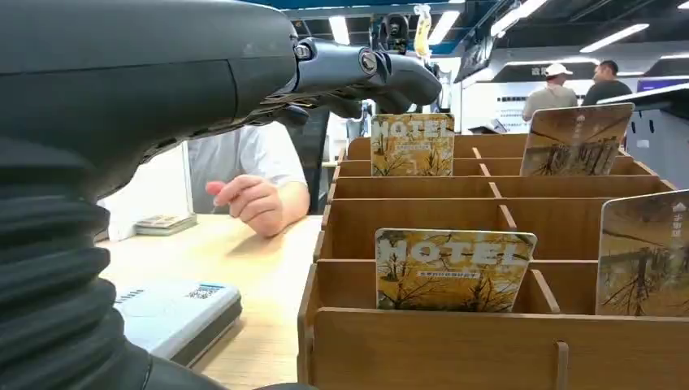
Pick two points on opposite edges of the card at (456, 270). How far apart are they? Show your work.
Physical size ≈ 4.5 cm
Edges: (376, 268), (525, 272)
Size in the image = √((525 - 376)² + (272 - 268)²) = 149 px
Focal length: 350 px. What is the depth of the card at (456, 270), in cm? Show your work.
Distance = focal length · physical size / size in the image = 350 · 4.5 / 149 = 10.6 cm
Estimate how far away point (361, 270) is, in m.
0.13
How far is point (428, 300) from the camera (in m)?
0.12
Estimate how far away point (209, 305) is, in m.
0.20
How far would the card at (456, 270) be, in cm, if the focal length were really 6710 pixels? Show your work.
Distance = focal length · physical size / size in the image = 6710 · 4.5 / 149 = 202.7 cm
